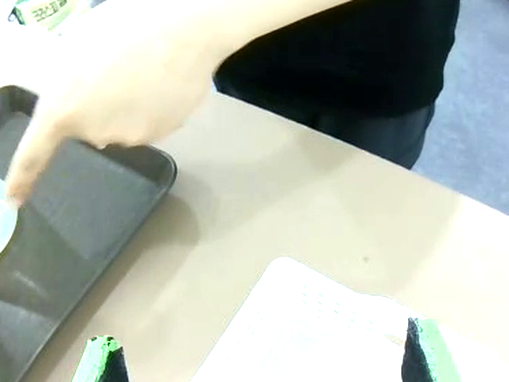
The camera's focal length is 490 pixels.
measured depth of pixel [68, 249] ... 0.41 m
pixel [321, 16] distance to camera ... 0.47 m
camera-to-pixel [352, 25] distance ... 0.47 m
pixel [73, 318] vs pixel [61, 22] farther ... pixel [61, 22]
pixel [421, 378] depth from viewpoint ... 0.11 m
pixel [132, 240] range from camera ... 0.42 m
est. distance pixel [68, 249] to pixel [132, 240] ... 0.06 m
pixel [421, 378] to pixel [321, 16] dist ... 0.43 m
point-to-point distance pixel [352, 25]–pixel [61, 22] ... 1.69 m
